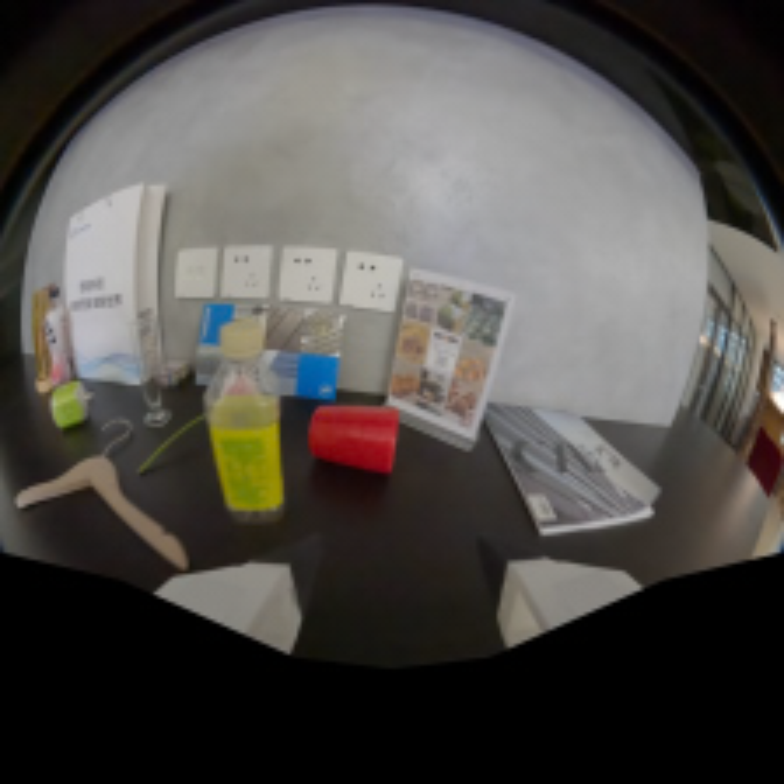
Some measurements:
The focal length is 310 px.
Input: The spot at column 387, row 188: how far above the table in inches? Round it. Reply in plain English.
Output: Relative to the table, the height of the spot at column 387, row 188 is 13 inches.
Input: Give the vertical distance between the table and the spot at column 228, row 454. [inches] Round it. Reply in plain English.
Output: The spot at column 228, row 454 is 3 inches above the table.
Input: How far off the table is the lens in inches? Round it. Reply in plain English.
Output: The lens's height over the table is 9 inches.
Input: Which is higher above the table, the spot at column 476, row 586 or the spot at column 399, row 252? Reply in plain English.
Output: The one that's higher is the spot at column 399, row 252.
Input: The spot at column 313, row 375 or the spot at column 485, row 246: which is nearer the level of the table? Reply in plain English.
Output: The one that's lower is the spot at column 313, row 375.
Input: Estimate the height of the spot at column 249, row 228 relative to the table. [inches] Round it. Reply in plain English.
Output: Relative to the table, the height of the spot at column 249, row 228 is 10 inches.
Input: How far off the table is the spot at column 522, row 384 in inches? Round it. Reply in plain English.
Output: Relative to the table, the height of the spot at column 522, row 384 is 2 inches.
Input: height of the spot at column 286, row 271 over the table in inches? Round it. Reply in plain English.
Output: Relative to the table, the height of the spot at column 286, row 271 is 8 inches.
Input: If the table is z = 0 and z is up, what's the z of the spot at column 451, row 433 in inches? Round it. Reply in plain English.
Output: The spot at column 451, row 433 is 0 inches above the table.
